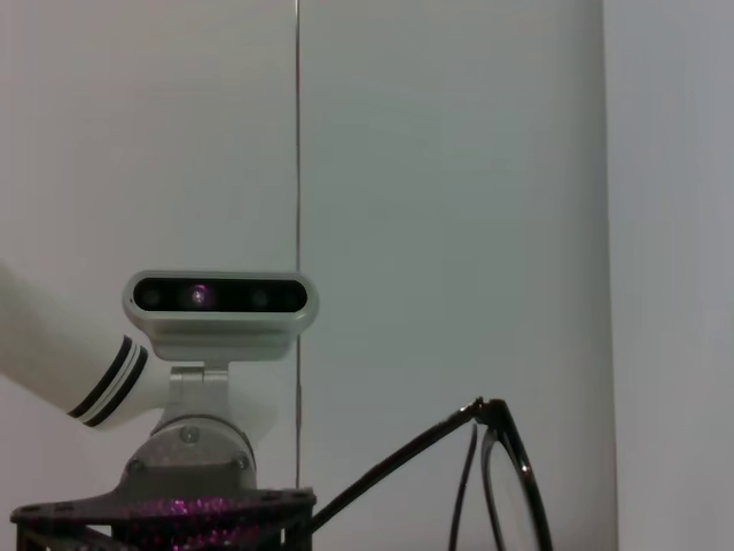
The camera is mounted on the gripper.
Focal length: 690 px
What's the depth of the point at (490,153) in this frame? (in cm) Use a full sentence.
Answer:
The point at (490,153) is at a depth of 79.3 cm.
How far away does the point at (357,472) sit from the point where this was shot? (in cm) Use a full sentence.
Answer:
The point at (357,472) is at a depth of 76.9 cm.
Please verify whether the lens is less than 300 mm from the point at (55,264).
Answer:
Nope
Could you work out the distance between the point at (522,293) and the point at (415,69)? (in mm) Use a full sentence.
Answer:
A string stretched from the point at (522,293) to the point at (415,69) would measure 282 mm.
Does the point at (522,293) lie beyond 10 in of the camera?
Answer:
Yep
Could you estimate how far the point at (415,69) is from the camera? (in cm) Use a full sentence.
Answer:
The range from the camera to the point at (415,69) is 76.0 cm.
